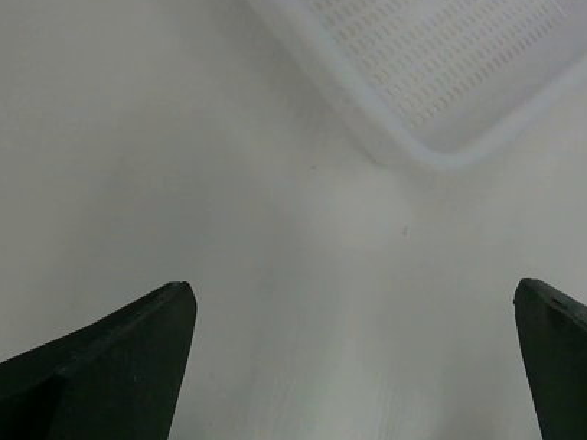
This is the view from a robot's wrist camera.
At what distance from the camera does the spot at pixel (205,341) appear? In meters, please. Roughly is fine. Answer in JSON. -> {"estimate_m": 0.38}
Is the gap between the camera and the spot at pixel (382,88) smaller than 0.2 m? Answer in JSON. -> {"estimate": false}
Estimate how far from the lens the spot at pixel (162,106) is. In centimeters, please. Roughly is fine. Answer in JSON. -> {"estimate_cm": 42}
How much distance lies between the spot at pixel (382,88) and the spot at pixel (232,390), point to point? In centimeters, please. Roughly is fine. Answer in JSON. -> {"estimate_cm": 26}
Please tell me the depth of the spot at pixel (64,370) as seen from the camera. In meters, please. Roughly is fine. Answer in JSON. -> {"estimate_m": 0.09}
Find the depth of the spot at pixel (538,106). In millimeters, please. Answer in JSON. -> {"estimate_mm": 373}
